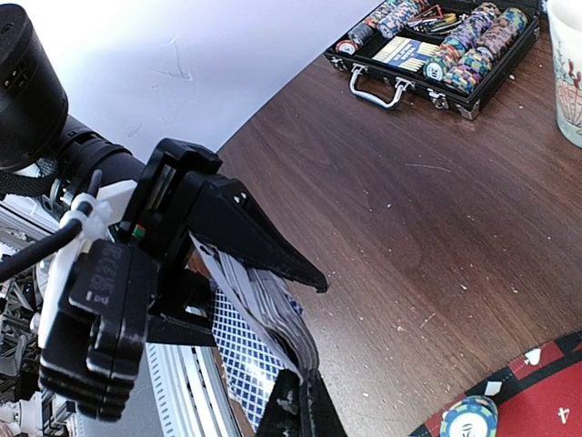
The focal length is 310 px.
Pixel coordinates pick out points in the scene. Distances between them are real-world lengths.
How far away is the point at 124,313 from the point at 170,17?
57.8 centimetres

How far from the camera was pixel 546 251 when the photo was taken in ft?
0.68

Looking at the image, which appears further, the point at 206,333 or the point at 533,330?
the point at 533,330

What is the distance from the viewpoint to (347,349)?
278mm

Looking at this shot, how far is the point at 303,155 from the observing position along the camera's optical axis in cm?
44.2

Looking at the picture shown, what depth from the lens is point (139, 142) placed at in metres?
0.57

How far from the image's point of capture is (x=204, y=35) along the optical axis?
496mm

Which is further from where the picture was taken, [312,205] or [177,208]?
[312,205]

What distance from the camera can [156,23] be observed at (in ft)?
1.47

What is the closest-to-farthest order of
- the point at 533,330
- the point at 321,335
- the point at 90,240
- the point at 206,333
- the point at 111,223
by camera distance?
the point at 90,240 < the point at 111,223 < the point at 206,333 < the point at 533,330 < the point at 321,335

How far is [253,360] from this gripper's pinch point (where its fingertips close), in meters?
0.02

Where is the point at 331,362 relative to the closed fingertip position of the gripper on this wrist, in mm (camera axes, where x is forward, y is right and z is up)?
(187, 34, -89)

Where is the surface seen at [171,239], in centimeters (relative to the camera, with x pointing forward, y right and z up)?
(12.6, -5.3, -1.0)

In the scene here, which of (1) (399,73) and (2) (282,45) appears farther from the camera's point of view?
(2) (282,45)

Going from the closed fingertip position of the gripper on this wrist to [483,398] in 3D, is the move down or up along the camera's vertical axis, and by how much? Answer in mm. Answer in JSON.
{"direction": "down", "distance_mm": 80}

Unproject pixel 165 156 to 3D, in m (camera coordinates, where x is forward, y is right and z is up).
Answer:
(0.121, -0.055, 0.025)

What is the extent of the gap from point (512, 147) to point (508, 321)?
178mm

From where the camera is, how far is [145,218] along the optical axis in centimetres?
12.4

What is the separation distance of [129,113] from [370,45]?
468 millimetres

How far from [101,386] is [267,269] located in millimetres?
93

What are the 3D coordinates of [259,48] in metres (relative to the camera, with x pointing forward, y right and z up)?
(0.547, -0.071, 0.329)

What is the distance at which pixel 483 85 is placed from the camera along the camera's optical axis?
28.1 cm

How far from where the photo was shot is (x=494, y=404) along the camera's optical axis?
16.4 cm

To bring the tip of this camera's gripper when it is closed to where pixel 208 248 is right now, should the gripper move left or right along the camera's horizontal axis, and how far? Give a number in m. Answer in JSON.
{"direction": "left", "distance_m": 0.039}

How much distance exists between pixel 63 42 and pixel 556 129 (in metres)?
0.76

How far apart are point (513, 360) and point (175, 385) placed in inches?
16.31

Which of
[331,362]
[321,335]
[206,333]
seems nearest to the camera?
[206,333]
